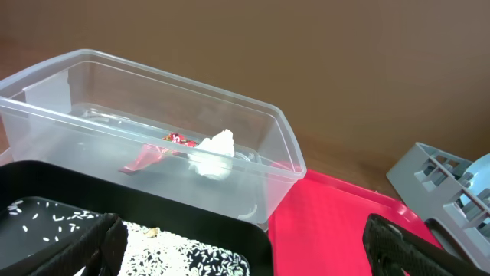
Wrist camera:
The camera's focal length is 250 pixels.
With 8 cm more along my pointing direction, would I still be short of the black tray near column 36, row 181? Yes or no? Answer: Yes
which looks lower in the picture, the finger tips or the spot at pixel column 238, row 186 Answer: The finger tips
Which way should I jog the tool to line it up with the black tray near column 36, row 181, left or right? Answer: Left
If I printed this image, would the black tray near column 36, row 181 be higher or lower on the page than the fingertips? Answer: Higher
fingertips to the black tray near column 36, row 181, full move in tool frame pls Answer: Left: 21.1 cm, then down: 7.6 cm, then forward: 13.2 cm
